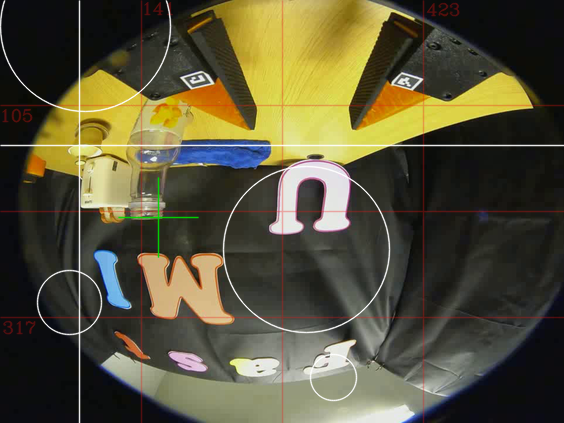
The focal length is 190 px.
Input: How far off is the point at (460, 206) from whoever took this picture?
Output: 519 mm
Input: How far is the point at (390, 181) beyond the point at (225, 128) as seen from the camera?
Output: 444 mm
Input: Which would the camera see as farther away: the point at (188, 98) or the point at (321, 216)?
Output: The point at (321, 216)
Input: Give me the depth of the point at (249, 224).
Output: 690 mm
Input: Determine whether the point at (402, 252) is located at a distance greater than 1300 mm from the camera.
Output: No
